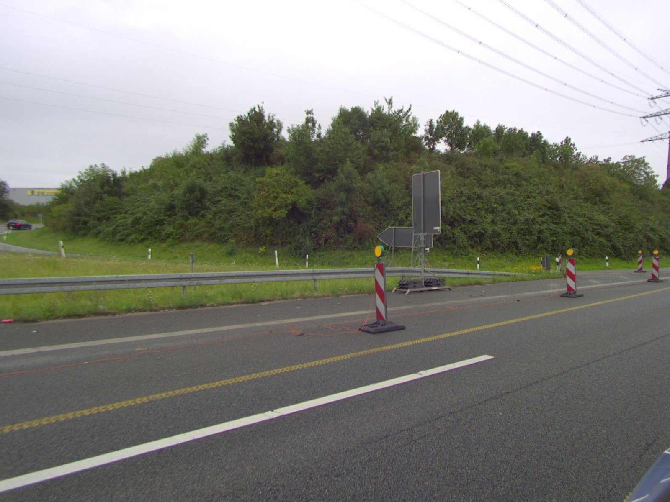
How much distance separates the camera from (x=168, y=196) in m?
38.8

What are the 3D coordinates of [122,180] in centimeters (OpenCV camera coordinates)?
(-2264, -723, 4479)

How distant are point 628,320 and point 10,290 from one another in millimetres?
12621

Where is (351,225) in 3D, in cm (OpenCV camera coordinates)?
(135, -196, 3333)

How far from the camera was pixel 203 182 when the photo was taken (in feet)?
121

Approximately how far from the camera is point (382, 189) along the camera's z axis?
34364 millimetres

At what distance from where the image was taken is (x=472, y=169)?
44.5 m

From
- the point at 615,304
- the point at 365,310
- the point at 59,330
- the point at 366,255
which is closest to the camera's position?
the point at 59,330

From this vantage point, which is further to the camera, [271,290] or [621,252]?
[621,252]

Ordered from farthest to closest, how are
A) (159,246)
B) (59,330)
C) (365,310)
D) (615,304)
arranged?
(159,246)
(615,304)
(365,310)
(59,330)

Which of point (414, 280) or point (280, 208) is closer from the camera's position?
point (414, 280)

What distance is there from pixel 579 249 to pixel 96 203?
155ft

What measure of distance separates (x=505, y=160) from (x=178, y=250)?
39575 millimetres

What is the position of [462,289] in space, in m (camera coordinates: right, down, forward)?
(4.42, 1.29, 14.38)

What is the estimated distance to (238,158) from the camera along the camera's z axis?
4644 cm

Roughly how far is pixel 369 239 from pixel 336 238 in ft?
8.72

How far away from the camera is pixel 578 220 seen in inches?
1608

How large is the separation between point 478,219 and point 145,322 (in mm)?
32010

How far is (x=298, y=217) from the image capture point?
3514 cm

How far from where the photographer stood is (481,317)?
8.75m

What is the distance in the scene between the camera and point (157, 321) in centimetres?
802

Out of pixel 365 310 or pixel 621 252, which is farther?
pixel 621 252

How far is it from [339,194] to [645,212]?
44.8 meters
